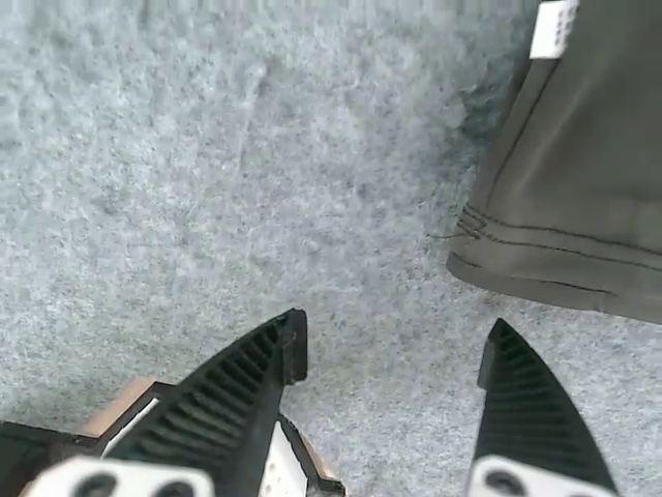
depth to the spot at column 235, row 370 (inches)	4.1
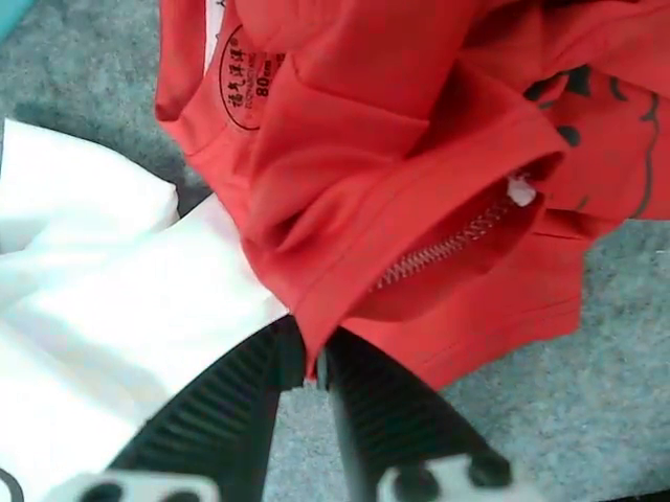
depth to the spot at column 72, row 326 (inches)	6.9
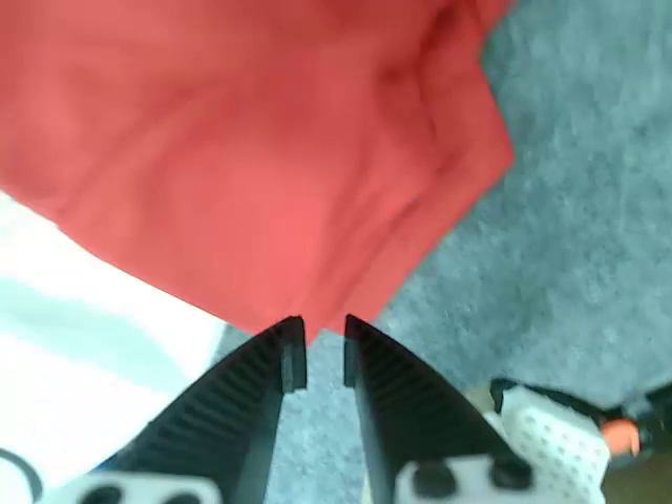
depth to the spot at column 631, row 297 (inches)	8.5
